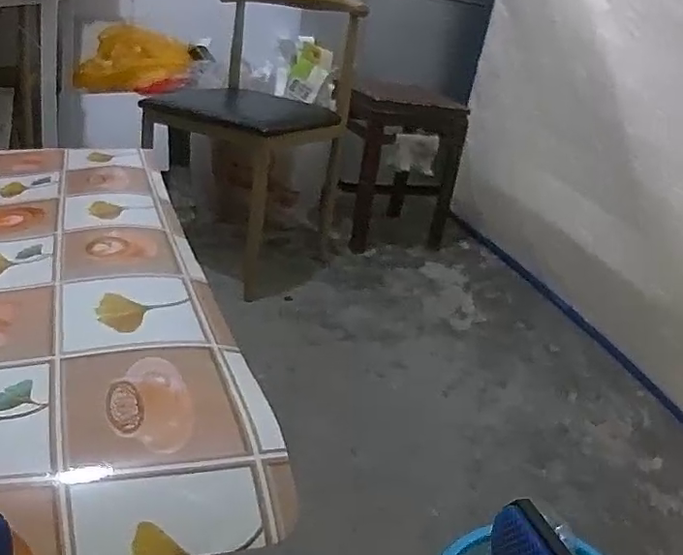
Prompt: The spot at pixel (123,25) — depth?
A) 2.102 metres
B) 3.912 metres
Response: A

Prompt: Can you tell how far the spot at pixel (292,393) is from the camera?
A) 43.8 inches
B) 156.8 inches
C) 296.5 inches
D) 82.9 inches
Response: A

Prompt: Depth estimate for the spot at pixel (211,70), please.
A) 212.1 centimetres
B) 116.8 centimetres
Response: A

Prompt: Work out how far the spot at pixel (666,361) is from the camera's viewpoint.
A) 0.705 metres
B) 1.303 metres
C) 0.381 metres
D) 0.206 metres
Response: B

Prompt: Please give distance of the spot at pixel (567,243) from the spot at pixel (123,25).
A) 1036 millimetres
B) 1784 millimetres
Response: B

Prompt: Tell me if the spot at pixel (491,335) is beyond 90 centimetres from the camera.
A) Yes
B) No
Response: A

